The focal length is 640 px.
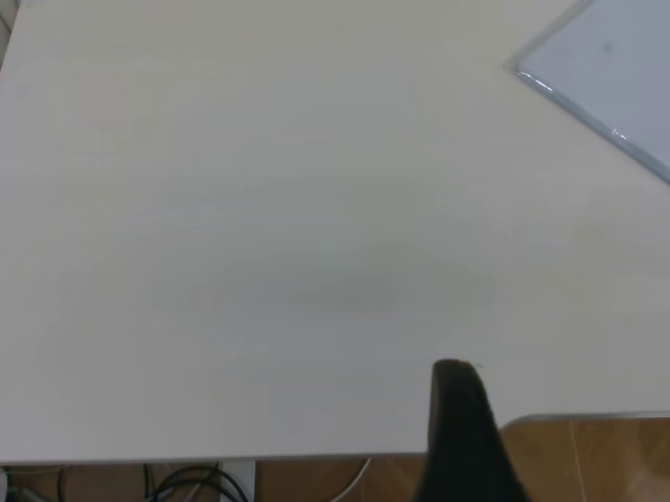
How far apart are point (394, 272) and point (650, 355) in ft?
0.652

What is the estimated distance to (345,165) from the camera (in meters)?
0.556

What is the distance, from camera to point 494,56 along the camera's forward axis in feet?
1.988

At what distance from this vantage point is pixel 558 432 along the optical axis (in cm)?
127.2

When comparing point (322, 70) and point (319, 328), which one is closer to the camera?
point (319, 328)

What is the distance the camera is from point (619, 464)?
1240 mm

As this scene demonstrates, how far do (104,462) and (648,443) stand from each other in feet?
3.689

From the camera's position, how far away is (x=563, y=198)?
1.767 feet

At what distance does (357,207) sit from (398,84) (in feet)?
0.449

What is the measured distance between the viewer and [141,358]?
48.3 centimetres

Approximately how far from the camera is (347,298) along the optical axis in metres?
0.502

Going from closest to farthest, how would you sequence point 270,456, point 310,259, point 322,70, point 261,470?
point 270,456, point 310,259, point 322,70, point 261,470

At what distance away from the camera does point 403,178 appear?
549 millimetres

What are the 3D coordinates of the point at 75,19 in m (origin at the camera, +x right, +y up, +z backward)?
(-0.260, 0.234, -0.633)

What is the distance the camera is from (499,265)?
513mm

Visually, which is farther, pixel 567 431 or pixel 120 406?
pixel 567 431

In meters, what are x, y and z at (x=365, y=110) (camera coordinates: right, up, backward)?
(0.021, 0.135, -0.582)

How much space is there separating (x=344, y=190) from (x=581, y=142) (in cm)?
21.1

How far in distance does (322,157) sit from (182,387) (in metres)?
0.227

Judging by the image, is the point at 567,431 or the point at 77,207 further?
the point at 567,431

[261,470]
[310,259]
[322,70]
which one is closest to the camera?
[310,259]

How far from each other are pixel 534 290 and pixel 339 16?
0.330m

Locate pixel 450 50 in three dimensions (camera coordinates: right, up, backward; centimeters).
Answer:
(10.3, 19.7, -61.0)
